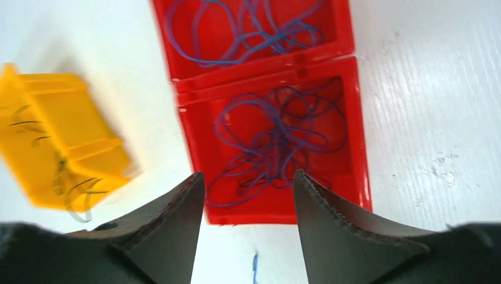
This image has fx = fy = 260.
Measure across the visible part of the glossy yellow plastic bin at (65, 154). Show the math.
Physical size ≈ 13.1 cm
Edge pixels: (7, 162), (95, 106)
Size in the image = √((95 − 7)² + (162 − 106)²) = 104 px
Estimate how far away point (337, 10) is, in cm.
16.5
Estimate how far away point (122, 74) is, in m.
0.33
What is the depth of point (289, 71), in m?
0.18
